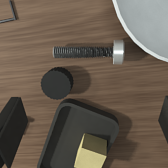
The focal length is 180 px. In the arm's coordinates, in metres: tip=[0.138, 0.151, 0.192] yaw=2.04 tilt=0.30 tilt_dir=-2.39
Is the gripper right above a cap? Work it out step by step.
Cap: pixel (57, 83)
Spot straight below the gripper: (99, 67)
Gap right in the picture ≈ -0.056 m
Gap up in the picture ≈ -0.016 m
Picture right, in the arm's axes = (cos(yaw), sin(yaw)) = (cos(2.04), sin(2.04)) = (-0.452, 0.892)
Picture up, in the arm's axes = (-sin(yaw), cos(yaw)) = (-0.892, -0.452)
Move = gap right × picture right + gap up × picture up = -0.056 × (-0.452, 0.892) + (-0.016) × (-0.892, -0.452) = (0.040, -0.043) m
New position = tip + move = (0.138, 0.151) + (0.040, -0.043) = (0.178, 0.108) m
Distance to move = √(0.040² + (-0.043)²) = 0.059 m
Lined up (within 0.02 m)? 0.059 ≥ 0.02, so no
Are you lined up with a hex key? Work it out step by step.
Hex key: pixel (0, 21)
Spot straight below the gripper: (99, 67)
Gap right in the picture ≈ -0.134 m
Gap up in the picture ≈ 0.063 m
Picture right, in the arm's axes = (cos(yaw), sin(yaw)) = (cos(2.04), sin(2.04)) = (-0.452, 0.892)
Picture up, in the arm's axes = (-sin(yaw), cos(yaw)) = (-0.892, -0.452)
Move = gap right × picture right + gap up × picture up = -0.134 × (-0.452, 0.892) + 0.063 × (-0.892, -0.452) = (0.004, -0.148) m
New position = tip + move = (0.138, 0.151) + (0.004, -0.148) = (0.142, 0.003) m
Distance to move = √(0.004² + (-0.148)²) = 0.148 m
Lined up (within 0.02 m)? 0.148 ≥ 0.02, so no
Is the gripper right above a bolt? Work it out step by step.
Bolt: pixel (92, 52)
Spot straight below the gripper: (99, 67)
Gap right in the picture ≈ -0.008 m
Gap up in the picture ≈ 0.024 m
Picture right, in the arm's axes = (cos(yaw), sin(yaw)) = (cos(2.04), sin(2.04)) = (-0.452, 0.892)
Picture up, in the arm's axes = (-sin(yaw), cos(yaw)) = (-0.892, -0.452)
Move = gap right × picture right + gap up × picture up = -0.008 × (-0.452, 0.892) + 0.024 × (-0.892, -0.452) = (-0.018, -0.018) m
New position = tip + move = (0.138, 0.151) + (-0.018, -0.018) = (0.120, 0.133) m
Distance to move = √((-0.018)² + (-0.018)²) = 0.025 m
Lined up (within 0.02 m)? 0.025 ≥ 0.02, so no
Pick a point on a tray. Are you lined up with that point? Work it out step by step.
Tray: pixel (72, 137)
Spot straight below the gripper: (99, 67)
Gap right in the picture ≈ -0.043 m
Gap up in the picture ≈ -0.115 m
Picture right, in the arm's axes = (cos(yaw), sin(yaw)) = (cos(2.04), sin(2.04)) = (-0.452, 0.892)
Picture up, in the arm's axes = (-sin(yaw), cos(yaw)) = (-0.892, -0.452)
Move = gap right × picture right + gap up × picture up = -0.043 × (-0.452, 0.892) + (-0.115) × (-0.892, -0.452) = (0.122, 0.014) m
New position = tip + move = (0.138, 0.151) + (0.122, 0.014) = (0.260, 0.165) m
Distance to move = √(0.122² + 0.014²) = 0.123 m
Lined up (within 0.02 m)? 0.123 ≥ 0.02, so no
